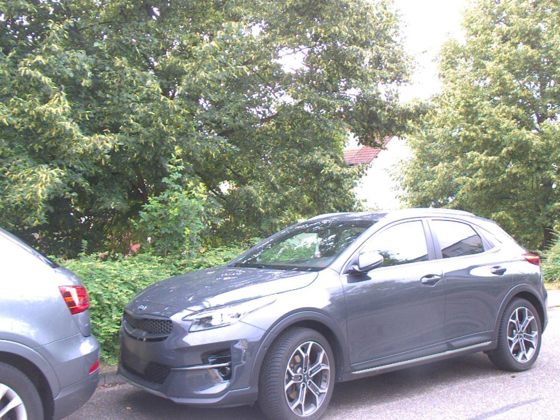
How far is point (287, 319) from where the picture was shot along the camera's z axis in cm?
422

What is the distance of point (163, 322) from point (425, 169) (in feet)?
58.7

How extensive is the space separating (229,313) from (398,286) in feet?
4.73

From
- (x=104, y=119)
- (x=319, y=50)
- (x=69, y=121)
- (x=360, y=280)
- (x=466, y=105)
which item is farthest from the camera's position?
(x=466, y=105)

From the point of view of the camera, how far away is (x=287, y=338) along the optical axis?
4.22m

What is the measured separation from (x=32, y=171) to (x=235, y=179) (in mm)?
6251

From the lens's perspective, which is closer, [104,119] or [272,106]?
[104,119]

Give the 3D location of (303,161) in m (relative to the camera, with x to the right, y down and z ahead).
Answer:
(0.37, -0.71, 9.50)

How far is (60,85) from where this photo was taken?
751 cm

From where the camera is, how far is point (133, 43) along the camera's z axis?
28.2 feet

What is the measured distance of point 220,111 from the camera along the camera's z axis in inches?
364

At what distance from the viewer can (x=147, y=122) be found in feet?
26.2

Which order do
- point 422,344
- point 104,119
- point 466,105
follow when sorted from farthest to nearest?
point 466,105 → point 104,119 → point 422,344

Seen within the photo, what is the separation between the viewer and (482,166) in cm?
1634

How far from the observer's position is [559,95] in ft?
54.4

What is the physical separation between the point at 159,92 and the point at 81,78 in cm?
146

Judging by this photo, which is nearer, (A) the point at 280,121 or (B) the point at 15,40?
(B) the point at 15,40

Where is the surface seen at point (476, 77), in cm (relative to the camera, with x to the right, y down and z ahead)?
(541, -348, 1705)

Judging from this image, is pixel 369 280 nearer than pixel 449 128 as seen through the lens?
Yes

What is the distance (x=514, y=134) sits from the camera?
1578cm

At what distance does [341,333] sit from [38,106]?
4360 mm

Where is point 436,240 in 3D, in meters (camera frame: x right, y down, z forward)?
(1.37, 0.26, 5.41)

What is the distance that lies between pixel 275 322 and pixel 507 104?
14.7 metres
